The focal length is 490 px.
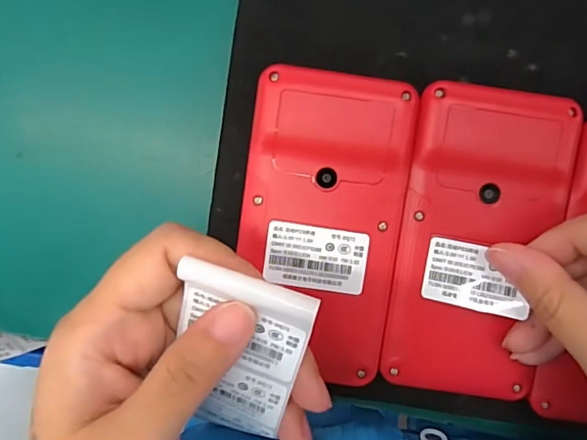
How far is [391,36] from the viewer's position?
196mm

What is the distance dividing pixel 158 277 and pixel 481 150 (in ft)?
0.41

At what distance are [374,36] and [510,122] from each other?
64 millimetres

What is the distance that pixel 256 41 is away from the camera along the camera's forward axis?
0.20 metres

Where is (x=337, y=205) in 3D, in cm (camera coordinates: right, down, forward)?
(1.7, -0.6, 18.8)

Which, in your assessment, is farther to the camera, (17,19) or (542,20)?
(17,19)

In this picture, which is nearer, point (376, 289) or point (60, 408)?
point (60, 408)

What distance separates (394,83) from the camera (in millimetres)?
182

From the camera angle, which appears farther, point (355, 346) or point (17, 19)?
point (17, 19)

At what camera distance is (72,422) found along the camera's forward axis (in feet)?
0.47

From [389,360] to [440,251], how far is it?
4.9 centimetres

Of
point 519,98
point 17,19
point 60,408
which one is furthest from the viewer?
point 17,19

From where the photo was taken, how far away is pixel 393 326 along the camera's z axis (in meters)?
0.19

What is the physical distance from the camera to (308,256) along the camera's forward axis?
7.50 inches

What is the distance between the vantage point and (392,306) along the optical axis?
7.57 inches

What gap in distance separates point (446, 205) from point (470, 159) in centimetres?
2.0

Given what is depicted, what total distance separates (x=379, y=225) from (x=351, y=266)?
0.75 inches

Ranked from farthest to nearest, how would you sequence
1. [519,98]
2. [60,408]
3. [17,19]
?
[17,19], [519,98], [60,408]

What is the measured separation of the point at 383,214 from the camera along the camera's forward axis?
18.8cm

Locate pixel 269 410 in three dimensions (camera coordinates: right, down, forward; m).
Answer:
(-0.008, 0.065, 0.168)

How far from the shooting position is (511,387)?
192 mm

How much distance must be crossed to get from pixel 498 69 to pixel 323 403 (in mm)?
147

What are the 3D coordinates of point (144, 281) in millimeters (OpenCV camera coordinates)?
(-43, 18, 146)
